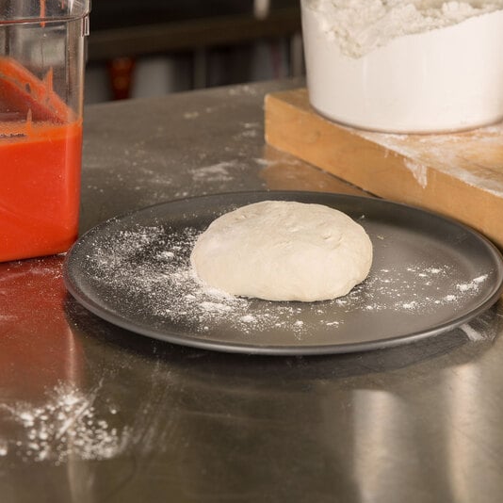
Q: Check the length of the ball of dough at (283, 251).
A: 13.1 centimeters
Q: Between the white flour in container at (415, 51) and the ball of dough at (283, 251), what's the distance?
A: 29.5 centimeters
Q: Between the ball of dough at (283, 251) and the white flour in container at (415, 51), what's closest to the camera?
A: The ball of dough
